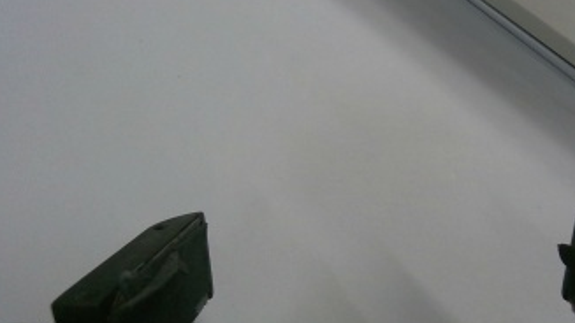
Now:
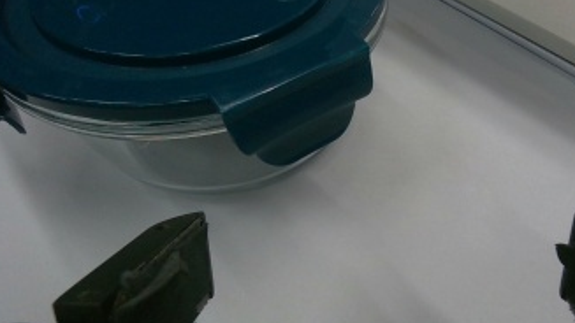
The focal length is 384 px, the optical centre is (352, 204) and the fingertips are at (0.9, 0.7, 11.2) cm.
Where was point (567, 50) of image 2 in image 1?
[548, 35]
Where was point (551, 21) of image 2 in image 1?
[535, 4]
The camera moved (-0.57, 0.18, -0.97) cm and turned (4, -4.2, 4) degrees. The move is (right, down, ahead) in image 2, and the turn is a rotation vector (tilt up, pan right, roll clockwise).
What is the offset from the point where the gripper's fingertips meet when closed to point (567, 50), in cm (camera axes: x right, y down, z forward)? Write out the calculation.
In image 1: (548, 35)
Lens distortion: small
With the camera's turn undone = (548, 35) rotated by (-4, 4.2, -4) degrees = (567, 46)
Parallax in y = 46 - 50 = -4 px, too small to triangulate
Depth ≈ 20.9 cm
Right of the camera ≈ 11.8 cm
Down from the camera ≈ -8.6 cm
From the fingertips = (right, down, depth) - fingertips = (11.8, -8.6, 20.9) - (0.9, 0.7, 11.2) = (10.9, -9.3, 9.7) cm
Between the fingers? no
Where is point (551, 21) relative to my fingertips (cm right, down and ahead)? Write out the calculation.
In image 1: (535, 4)
Lens distortion: small
With the camera's turn undone = (535, 4) rotated by (-4, 4.2, -4) degrees = (550, 17)
Parallax in y = 17 - 21 = -4 px, too small to triangulate
Depth ≈ 21.8 cm
Right of the camera ≈ 11.4 cm
Down from the camera ≈ -10.5 cm
From the fingertips = (right, down, depth) - fingertips = (11.4, -10.5, 21.8) - (0.9, 0.7, 11.2) = (10.5, -11.2, 10.6) cm
Between the fingers? no
